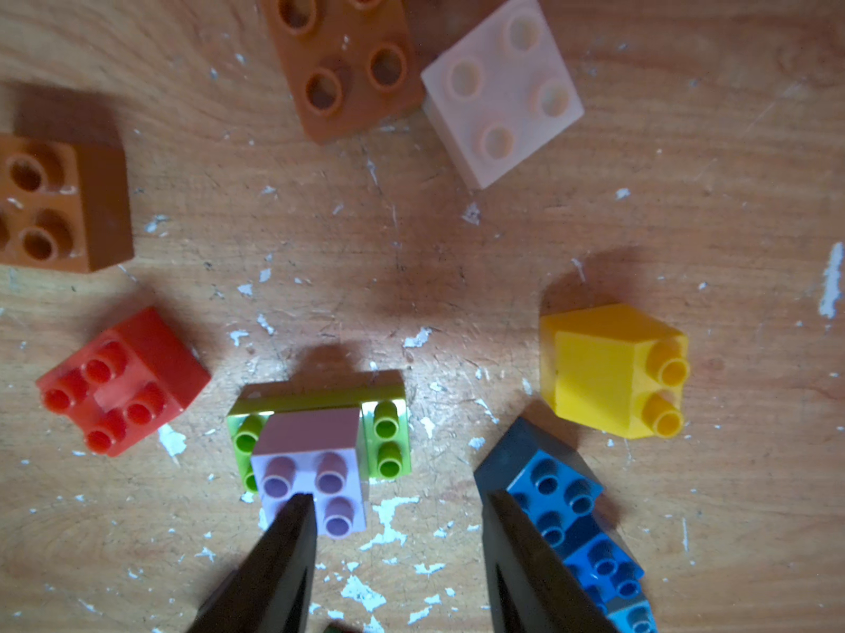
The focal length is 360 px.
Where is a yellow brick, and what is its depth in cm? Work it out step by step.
Position in the image: (605, 373)
Edge pixels: (614, 304), (615, 434)
Size in pixels = sqrt((615 - 614)^2 + (434 - 304)^2) = 130 px
Actual size: about 4.1 cm
Distance from the camera = focal length * actual size / size in pixels = 360 * 4.1 / 130 = 11.4 cm
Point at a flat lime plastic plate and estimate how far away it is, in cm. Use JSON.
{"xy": [386, 438], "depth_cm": 12.6}
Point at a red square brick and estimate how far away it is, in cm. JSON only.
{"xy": [123, 382], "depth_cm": 10.9}
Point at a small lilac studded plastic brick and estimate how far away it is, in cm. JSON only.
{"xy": [308, 478], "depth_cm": 10.8}
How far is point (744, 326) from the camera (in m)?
0.136
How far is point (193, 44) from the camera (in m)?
0.100
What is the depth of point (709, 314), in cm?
13.3
